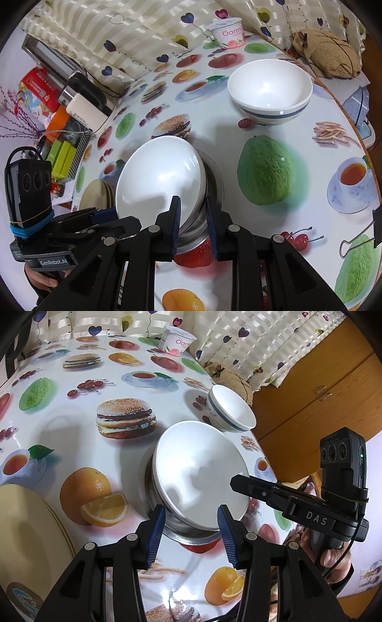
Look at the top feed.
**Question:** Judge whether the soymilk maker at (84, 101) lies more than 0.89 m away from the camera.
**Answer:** nope

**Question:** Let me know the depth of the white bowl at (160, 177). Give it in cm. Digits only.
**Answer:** 18.8

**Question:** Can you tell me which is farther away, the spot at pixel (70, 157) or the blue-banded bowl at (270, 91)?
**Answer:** spot at pixel (70, 157)

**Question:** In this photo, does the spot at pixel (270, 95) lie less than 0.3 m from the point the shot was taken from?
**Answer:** yep

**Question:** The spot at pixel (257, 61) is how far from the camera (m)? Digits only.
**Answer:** 0.163

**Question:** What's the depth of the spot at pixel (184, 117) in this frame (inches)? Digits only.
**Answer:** 10.8

